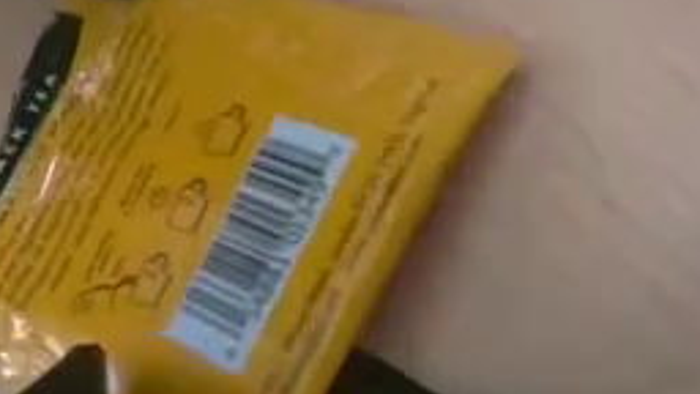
> How far apart are the surface at (591,310) and the surface at (362,99) in real space, point to point? Reply in plain English.
About 1.4 in, straight-line.
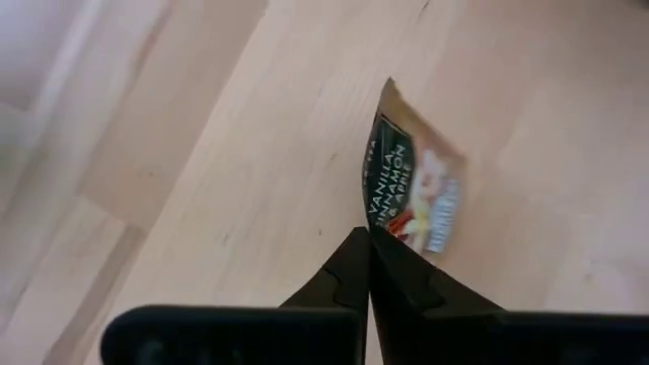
> How far apart are the surface at (1,122) and the surface at (53,79) in real space, point to point? Reply in plain English.
About 1.4 in, straight-line.
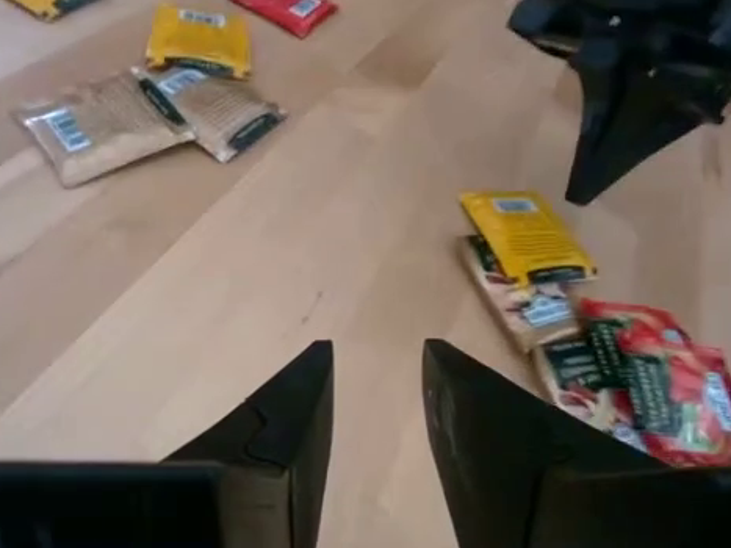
> How far apart are the surface at (703,266) and the surface at (625,124) in real space, point to point? Reply in plain English.
About 5.8 in, straight-line.
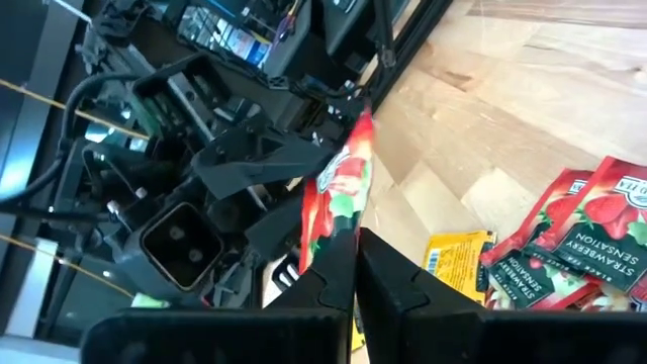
> How far apart are the surface at (505,36) and the surface at (32,294) in real space, point to point? Reply in plain English.
About 159.2 in, straight-line.
